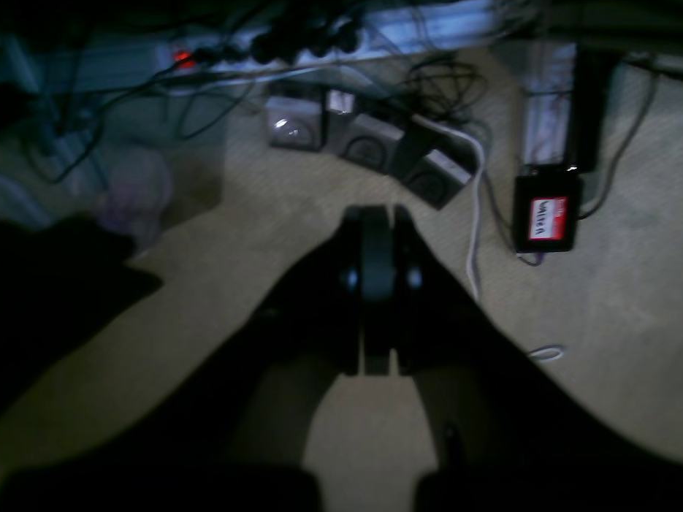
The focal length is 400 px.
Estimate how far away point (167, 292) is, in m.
0.984
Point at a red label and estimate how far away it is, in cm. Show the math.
Pixel: (547, 220)
Endpoints: (546, 240), (549, 197)
Size in the image = √((549 - 546)² + (240 - 197)²) = 43 px
True size ≈ 7.8 cm
Depth = focal length · true size / size in the image = 400 · 7.8 / 43 = 72.6 cm
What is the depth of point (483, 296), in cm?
90.2
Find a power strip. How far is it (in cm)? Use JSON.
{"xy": [307, 40], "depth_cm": 58.6}
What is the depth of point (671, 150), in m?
0.717
